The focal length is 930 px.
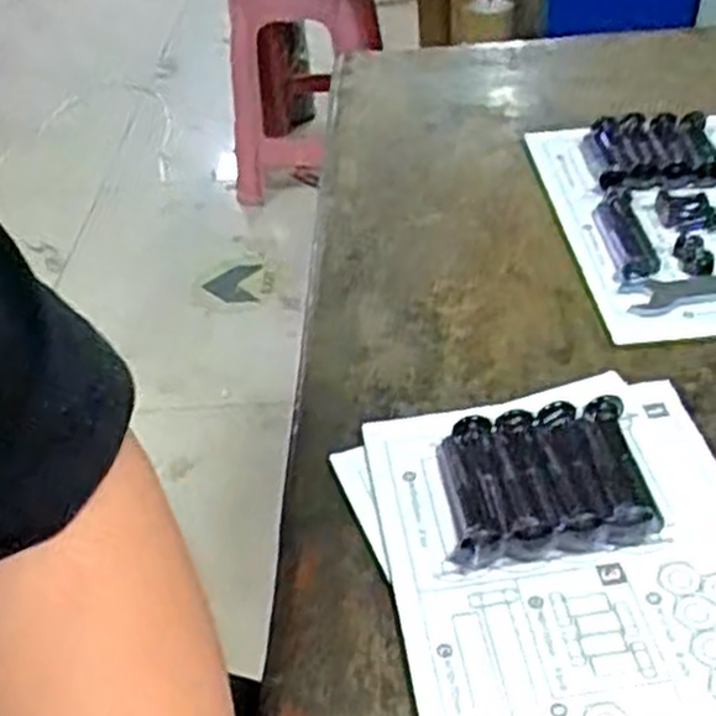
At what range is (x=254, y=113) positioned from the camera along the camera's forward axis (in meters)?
2.159

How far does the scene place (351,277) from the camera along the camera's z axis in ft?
1.862

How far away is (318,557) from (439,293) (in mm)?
196

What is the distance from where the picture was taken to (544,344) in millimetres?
496

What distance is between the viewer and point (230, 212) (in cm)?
206.7

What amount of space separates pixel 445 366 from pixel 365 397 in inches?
1.87

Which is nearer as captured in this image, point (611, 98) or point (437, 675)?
point (437, 675)

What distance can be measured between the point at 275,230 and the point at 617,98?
1308 millimetres

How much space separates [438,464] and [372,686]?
10.8 centimetres

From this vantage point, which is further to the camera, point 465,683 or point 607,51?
point 607,51

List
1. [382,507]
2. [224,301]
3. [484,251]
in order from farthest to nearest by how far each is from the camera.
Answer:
[224,301] > [484,251] > [382,507]

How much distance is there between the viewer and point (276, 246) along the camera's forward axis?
1891mm

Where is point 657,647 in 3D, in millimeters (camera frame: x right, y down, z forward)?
(112, 108, 347)

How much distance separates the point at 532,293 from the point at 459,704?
0.861ft

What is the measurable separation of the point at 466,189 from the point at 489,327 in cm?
16.0

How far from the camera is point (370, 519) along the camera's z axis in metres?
0.410

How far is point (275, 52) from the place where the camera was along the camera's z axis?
217.3cm

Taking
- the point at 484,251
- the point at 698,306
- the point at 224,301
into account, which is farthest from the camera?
the point at 224,301

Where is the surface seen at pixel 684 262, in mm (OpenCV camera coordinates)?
(185, -54, 533)

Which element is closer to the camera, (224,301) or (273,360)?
(273,360)

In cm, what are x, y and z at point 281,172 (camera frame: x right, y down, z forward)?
(-17.1, -41.3, 207.3)

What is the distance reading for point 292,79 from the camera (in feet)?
7.360

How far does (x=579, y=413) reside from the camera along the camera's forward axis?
42.7 centimetres
